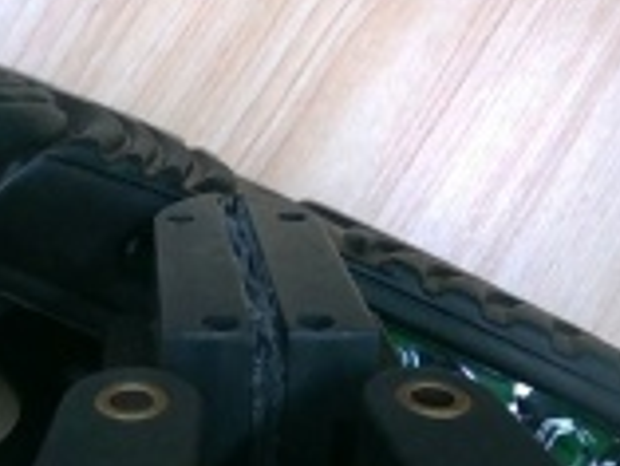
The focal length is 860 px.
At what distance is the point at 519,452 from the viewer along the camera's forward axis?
0.073 metres

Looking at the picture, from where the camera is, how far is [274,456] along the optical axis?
0.086m

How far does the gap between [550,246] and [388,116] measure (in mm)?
45

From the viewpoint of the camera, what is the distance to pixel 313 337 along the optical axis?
0.279 feet

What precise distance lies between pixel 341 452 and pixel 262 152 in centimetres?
10.6

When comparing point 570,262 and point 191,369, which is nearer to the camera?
point 191,369

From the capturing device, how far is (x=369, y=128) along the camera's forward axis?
19.0cm

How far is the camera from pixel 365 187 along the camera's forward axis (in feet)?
0.616

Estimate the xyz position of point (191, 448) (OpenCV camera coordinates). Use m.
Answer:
(-0.010, 0.018, 0.069)

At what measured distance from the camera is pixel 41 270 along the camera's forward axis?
0.106 m

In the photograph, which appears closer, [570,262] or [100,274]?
[100,274]

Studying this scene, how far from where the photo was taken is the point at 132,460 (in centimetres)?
6.7

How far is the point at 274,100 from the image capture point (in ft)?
0.610

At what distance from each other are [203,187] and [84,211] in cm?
1.9

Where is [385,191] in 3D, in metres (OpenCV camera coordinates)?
(0.015, -0.009, 0.189)

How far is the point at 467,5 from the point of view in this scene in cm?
19.9

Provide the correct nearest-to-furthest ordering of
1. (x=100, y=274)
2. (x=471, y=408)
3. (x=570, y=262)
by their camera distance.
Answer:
(x=471, y=408)
(x=100, y=274)
(x=570, y=262)

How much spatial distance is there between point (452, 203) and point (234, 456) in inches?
4.62

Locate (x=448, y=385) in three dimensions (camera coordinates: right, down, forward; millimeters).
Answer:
(13, 14, 83)

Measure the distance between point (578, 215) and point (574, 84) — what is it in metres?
0.029

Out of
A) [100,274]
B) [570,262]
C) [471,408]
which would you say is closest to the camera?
[471,408]

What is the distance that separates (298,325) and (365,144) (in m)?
0.108
